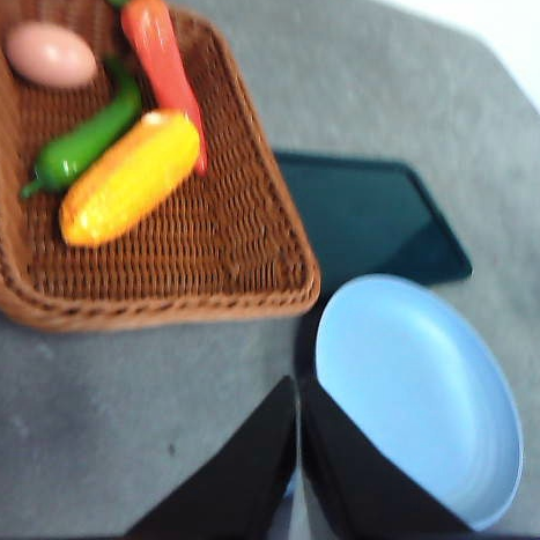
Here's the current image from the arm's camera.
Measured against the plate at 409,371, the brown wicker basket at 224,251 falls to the left in the image.
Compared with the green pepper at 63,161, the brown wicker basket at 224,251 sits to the right in the photo.
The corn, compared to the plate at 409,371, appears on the left side in the image.
